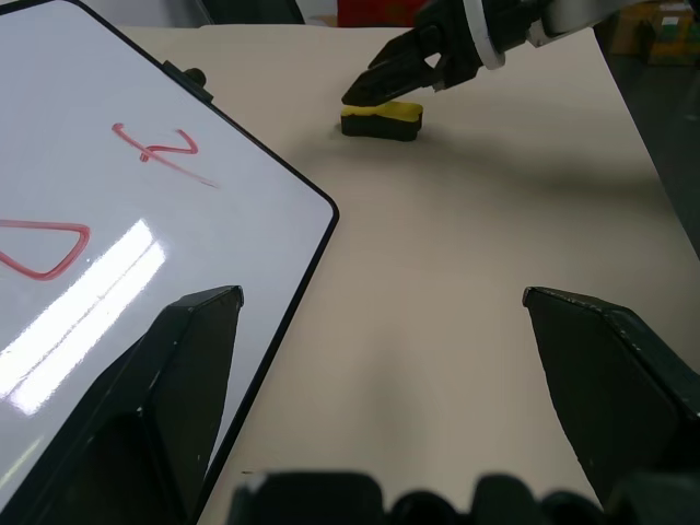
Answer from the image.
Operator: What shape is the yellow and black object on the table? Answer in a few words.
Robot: A small rectangular block
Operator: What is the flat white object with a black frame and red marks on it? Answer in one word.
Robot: Whiteboard
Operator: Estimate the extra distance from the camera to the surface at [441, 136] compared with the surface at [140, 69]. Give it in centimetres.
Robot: about 12.1 cm
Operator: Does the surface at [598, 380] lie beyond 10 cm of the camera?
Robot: no
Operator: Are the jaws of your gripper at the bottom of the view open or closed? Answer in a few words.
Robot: They are open
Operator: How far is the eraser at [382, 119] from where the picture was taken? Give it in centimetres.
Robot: about 34.2 cm
